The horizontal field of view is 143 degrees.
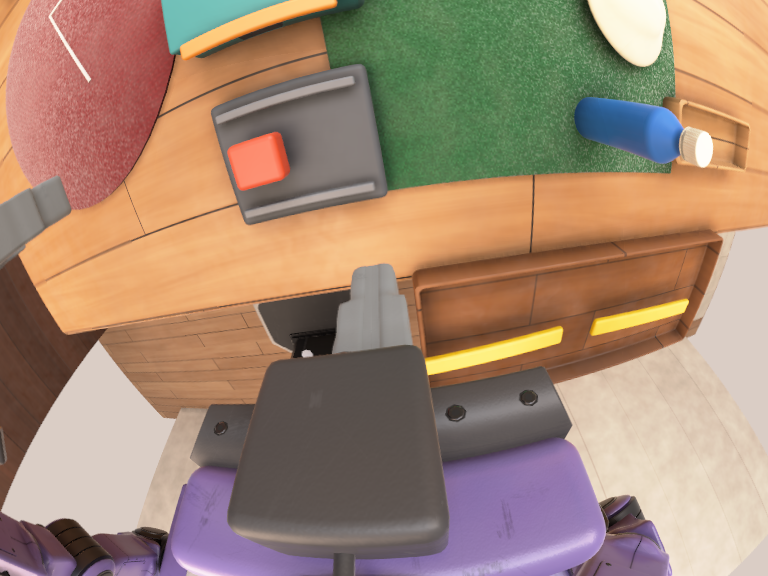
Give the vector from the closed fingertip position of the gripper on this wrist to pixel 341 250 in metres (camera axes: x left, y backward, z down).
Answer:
(0.041, -0.158, -0.039)

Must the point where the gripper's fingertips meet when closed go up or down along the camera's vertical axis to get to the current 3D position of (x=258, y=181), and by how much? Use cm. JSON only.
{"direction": "up", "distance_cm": 8.2}

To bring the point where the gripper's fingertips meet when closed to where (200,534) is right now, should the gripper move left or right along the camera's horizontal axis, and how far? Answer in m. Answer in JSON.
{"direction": "left", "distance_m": 0.036}

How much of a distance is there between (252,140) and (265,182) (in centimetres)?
3.5

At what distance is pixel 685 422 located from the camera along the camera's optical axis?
998mm

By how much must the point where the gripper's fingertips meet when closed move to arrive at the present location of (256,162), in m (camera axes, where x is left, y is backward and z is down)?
(0.092, -0.046, -0.094)

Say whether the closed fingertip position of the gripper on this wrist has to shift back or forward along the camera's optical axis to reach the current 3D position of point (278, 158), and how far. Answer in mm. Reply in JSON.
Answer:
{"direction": "forward", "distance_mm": 48}

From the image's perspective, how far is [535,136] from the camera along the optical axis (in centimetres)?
24.5

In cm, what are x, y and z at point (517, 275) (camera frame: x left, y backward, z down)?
(-15.5, -33.3, -1.4)

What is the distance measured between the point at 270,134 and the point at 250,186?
4.4 centimetres

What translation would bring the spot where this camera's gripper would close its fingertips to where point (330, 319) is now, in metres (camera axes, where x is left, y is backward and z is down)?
(0.174, -0.849, 0.105)

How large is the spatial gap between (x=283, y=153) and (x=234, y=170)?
4.1 centimetres

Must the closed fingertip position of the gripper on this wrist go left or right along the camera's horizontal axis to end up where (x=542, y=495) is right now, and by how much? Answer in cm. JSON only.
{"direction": "right", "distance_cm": 3.3}

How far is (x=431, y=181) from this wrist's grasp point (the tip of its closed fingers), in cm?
15.9

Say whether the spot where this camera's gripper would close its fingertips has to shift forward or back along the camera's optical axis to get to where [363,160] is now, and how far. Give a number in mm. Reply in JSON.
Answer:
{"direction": "forward", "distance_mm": 83}

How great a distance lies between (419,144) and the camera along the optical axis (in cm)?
25.3

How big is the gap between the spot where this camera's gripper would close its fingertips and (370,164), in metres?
0.13

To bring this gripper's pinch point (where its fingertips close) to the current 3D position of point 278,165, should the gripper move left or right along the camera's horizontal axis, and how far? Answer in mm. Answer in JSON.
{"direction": "left", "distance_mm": 75}

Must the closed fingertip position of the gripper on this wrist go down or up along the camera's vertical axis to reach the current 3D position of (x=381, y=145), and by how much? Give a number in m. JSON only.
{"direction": "up", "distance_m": 0.126}

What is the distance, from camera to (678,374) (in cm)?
124.8
